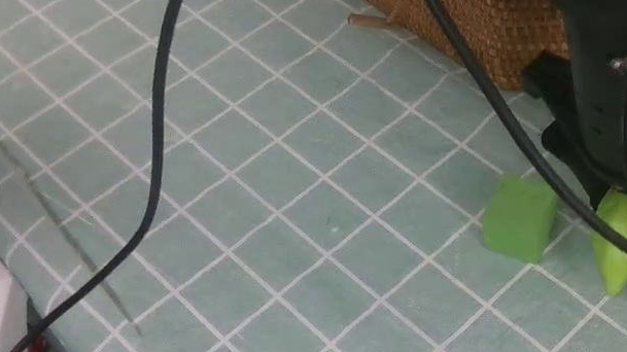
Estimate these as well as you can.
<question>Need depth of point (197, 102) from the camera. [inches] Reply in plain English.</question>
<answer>The distance between the lens and point (197, 102) is 26.8 in.</answer>
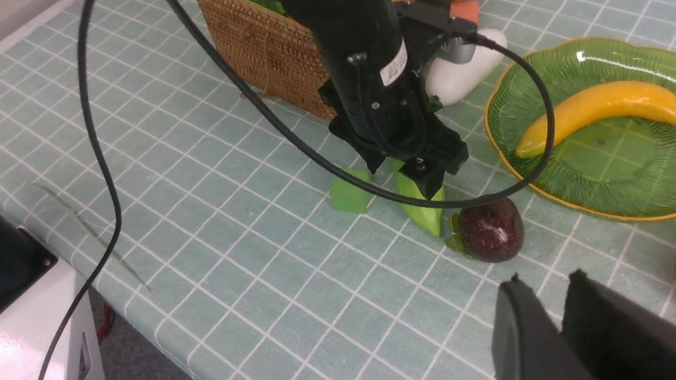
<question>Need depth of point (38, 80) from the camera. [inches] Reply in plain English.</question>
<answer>The distance between the lens and point (38, 80) is 31.0 in.</answer>
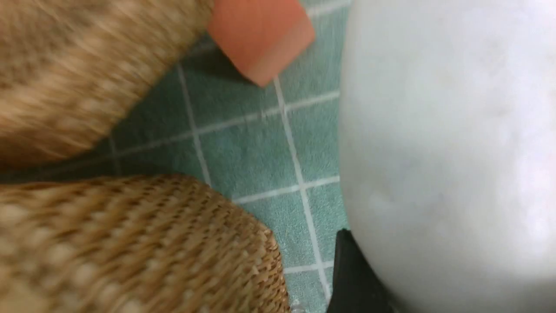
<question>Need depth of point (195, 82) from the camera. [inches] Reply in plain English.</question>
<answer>The distance between the lens and point (195, 82) is 8.4 in.</answer>
